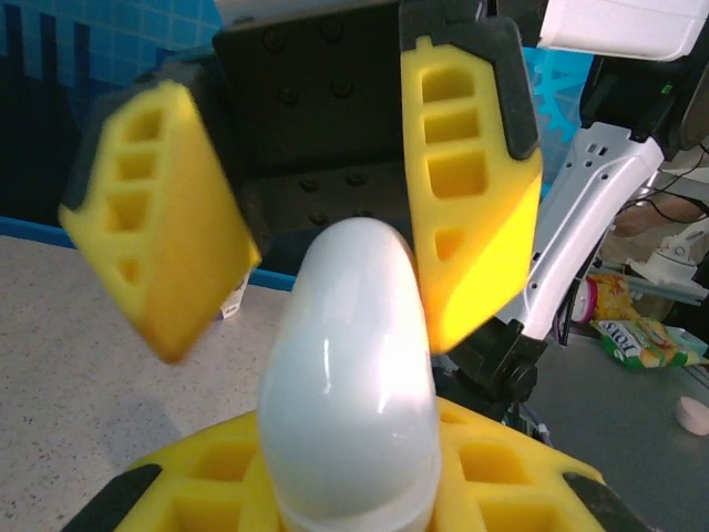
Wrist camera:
The Euclidean distance from the spot at (119,81) to the charging case located at (349,377) measures 71 cm.
Of the charging case located at (349,377) and the spot at (456,408), nearest the camera position is the charging case located at (349,377).
The camera is separated from the spot at (342,155) by 14 cm.
Looking at the spot at (230,233) and the spot at (119,81), the camera sits closer to the spot at (230,233).
Going straight from the spot at (315,22) to the spot at (57,501) covers 36 cm.
Judging by eye, the spot at (512,45) is 9 cm from the camera.
The image puts the spot at (315,22) at a depth of 11 cm.
